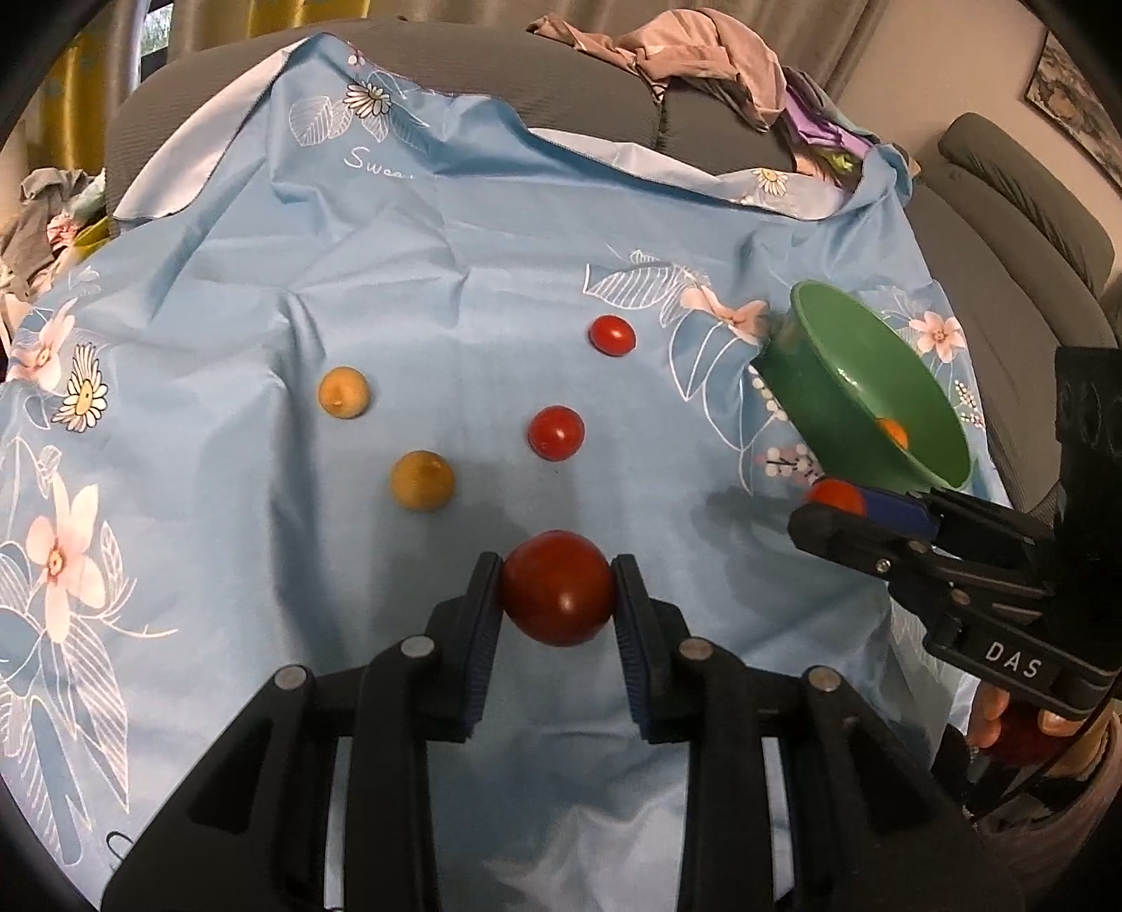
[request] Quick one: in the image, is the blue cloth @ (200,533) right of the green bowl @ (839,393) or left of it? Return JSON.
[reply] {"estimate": "left"}
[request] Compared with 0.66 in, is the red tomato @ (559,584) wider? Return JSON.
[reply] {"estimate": true}
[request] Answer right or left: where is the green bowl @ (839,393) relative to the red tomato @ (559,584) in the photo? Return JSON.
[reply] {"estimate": "right"}
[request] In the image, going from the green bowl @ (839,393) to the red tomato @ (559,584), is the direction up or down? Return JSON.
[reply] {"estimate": "down"}
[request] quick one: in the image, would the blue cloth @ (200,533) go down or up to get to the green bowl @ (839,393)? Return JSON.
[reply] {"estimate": "up"}
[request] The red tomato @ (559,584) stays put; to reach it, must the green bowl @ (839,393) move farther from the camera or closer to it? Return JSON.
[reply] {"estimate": "closer"}
